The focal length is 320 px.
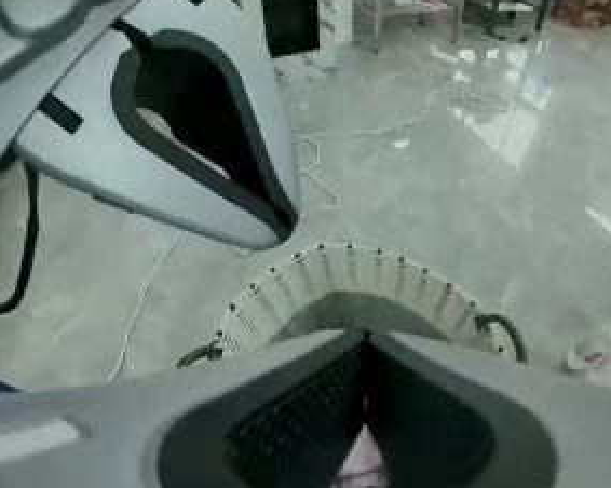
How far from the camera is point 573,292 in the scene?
2.607 ft

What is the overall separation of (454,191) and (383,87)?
0.781 m

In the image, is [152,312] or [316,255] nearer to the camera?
[316,255]

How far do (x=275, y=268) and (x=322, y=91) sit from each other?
1.309 m

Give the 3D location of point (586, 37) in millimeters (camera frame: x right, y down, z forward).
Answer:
(2564, -1818, 1912)

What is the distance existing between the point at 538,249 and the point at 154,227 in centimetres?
129.4

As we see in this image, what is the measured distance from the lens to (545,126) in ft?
4.069

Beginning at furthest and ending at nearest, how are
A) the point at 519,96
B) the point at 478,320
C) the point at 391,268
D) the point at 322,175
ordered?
the point at 519,96 → the point at 322,175 → the point at 391,268 → the point at 478,320

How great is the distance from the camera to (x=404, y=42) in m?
1.844

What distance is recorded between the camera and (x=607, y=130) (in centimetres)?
118.4

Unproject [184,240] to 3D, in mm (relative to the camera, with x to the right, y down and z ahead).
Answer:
(-395, -3, 1078)

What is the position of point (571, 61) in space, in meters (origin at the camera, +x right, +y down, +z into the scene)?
(1.922, -1.271, 1.634)

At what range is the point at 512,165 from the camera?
3.677ft

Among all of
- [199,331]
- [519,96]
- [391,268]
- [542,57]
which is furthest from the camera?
[542,57]

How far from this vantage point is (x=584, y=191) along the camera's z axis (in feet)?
3.270

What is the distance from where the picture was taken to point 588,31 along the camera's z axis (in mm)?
2026

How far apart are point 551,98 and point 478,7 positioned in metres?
1.193

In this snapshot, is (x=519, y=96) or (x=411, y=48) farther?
(x=411, y=48)

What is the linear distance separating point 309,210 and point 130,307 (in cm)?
63.0

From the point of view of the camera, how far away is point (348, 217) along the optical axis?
1064 millimetres

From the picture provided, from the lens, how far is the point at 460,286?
87.5 cm

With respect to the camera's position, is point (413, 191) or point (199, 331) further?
point (413, 191)

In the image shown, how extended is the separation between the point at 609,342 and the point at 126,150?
91.5 centimetres
